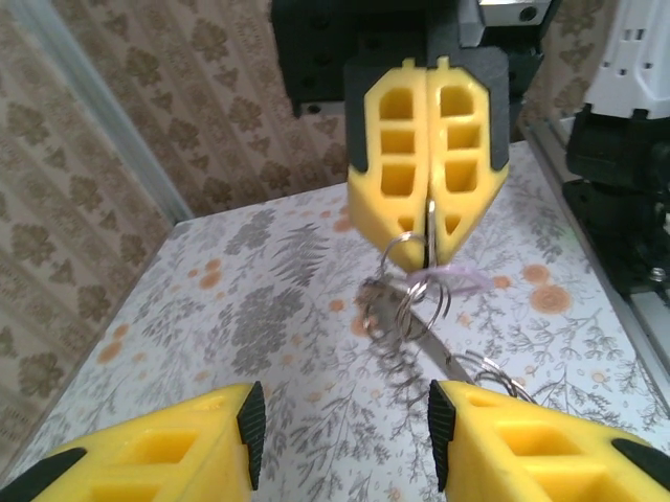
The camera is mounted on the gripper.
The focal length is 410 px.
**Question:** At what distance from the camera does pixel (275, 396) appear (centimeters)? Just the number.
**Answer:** 45.2

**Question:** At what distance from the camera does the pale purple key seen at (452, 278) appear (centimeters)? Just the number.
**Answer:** 13.3

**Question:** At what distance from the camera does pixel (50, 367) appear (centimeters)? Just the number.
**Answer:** 60.9

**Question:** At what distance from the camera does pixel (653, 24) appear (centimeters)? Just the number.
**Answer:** 33.1

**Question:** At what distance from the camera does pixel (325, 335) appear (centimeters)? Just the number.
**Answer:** 49.8

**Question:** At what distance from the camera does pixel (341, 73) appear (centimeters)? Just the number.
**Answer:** 15.7

